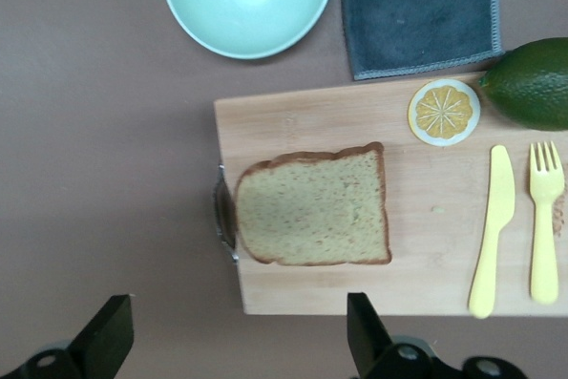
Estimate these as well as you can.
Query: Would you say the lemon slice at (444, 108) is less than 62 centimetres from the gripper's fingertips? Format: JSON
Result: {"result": true}
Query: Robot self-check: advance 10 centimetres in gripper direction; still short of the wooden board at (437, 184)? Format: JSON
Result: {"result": true}
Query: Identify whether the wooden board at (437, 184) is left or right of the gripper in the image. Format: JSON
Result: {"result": "right"}
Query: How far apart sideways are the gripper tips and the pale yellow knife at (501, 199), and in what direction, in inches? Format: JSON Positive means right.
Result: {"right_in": 8.9}
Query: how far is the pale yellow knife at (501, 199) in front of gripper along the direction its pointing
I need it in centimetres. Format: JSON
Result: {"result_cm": 16.6}
